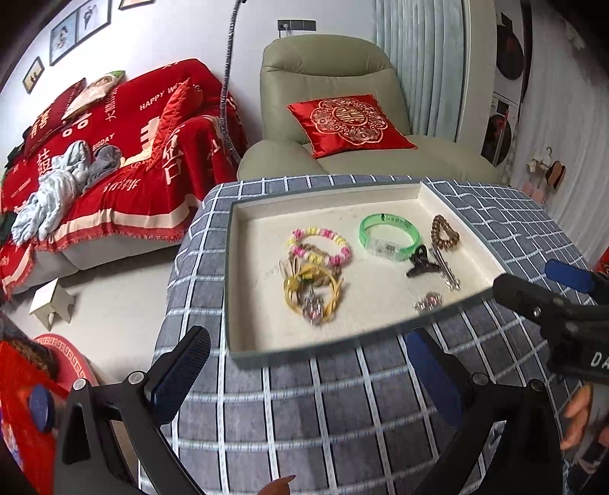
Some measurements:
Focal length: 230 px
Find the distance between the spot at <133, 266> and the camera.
1.009 meters
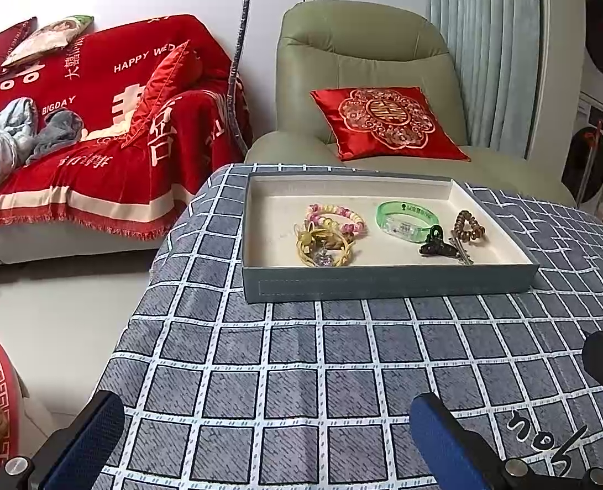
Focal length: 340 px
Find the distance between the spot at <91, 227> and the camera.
0.926 meters
